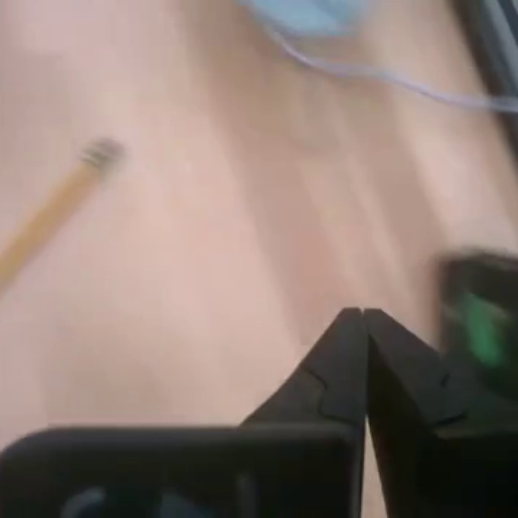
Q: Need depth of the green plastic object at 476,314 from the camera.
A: 34.1 cm.
